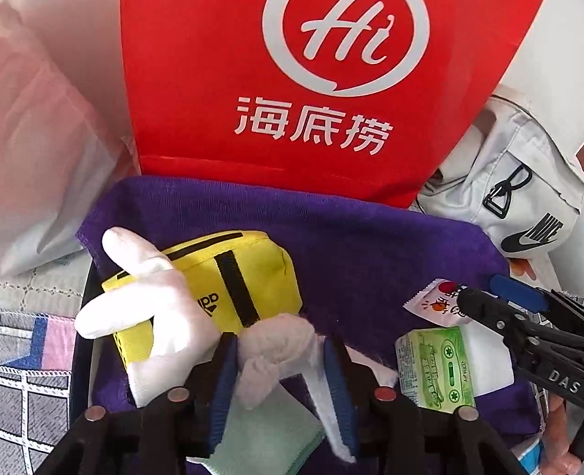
| farther from lens, the point at (419, 63) or the point at (86, 266) | The point at (86, 266). |
| red paper bag pixel | (309, 64) |
| distance from camera to the point at (355, 285) | 20.6 centimetres. |
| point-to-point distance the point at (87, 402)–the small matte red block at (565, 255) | No small matte red block visible. |
